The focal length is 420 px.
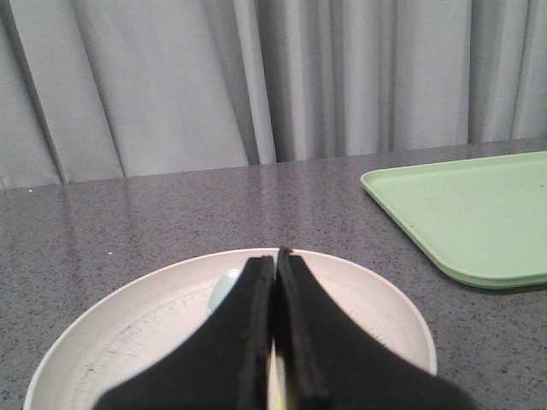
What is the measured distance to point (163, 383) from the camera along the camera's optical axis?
0.061m

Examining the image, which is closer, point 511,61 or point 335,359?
point 335,359

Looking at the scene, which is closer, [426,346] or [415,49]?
[426,346]

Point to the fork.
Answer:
(279, 384)

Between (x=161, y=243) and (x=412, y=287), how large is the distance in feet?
0.776

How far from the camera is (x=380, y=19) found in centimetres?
59.5

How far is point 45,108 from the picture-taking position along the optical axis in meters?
0.599

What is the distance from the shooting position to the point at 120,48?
0.587 m

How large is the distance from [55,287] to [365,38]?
0.487 m

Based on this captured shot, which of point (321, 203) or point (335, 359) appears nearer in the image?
point (335, 359)

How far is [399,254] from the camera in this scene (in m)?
0.345

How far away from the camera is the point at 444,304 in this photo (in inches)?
10.87

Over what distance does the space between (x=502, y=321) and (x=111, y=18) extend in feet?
1.870

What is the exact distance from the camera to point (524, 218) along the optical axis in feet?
1.255

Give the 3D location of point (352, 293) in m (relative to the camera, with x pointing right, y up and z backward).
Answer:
(0.052, -0.071, -0.276)

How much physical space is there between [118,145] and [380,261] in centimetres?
45.8

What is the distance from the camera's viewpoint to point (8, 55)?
22.51 inches

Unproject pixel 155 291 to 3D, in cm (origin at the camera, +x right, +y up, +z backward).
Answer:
(-8.3, -7.4, -29.3)

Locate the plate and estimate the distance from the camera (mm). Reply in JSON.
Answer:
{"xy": [129, 332], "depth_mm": 268}
